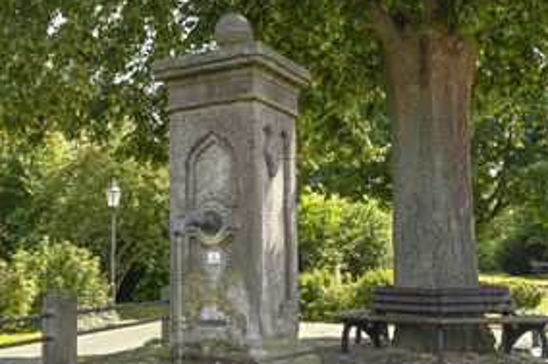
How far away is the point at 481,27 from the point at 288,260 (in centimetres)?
555

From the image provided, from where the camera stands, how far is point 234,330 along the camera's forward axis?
5.19 m

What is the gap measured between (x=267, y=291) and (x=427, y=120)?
6077 millimetres

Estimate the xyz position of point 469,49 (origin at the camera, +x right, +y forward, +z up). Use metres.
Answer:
(2.74, 10.95, 1.87)

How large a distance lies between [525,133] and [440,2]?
493 inches

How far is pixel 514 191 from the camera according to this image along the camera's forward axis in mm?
20796

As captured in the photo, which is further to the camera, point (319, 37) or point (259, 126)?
point (319, 37)

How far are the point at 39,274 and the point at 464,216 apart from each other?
12237mm

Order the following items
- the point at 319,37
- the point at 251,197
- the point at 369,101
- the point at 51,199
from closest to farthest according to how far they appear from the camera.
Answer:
the point at 251,197 < the point at 319,37 < the point at 369,101 < the point at 51,199

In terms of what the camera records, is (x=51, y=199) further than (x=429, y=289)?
Yes

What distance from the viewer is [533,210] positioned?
21687 millimetres

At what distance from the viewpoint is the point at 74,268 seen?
19.5 metres

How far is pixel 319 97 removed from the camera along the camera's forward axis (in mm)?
12432

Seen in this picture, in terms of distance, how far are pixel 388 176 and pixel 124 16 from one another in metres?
11.2

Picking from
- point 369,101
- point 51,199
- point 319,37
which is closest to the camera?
point 319,37

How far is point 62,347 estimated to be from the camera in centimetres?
881

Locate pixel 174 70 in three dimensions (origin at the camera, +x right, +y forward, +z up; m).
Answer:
(-0.72, 5.45, 0.80)

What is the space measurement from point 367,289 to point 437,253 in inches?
317

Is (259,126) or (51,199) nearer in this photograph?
(259,126)

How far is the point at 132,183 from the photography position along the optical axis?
24.2m

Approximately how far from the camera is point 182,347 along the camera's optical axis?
208 inches

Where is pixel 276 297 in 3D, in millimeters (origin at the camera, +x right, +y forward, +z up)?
(17, 5455, -829)

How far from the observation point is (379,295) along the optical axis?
10.7 meters
